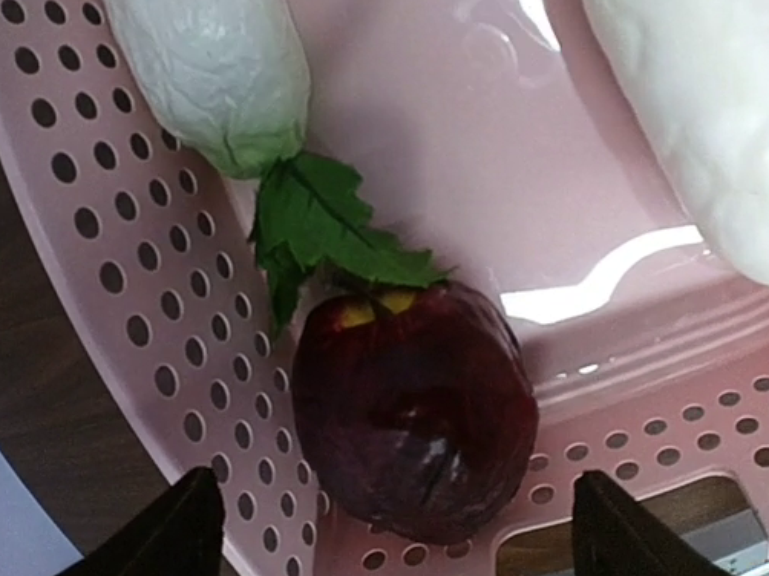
Left of the end effector or right of it, where's the basket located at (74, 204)? Tell me briefly.
Left!

How much left-right adjustment before the fingers are lined up with the dark fruit? Tell me briefly.
Close to 0.5cm right.

which way in the cam pic up or down so the jaws face the basket
Tell me briefly.
Up from the camera's view.

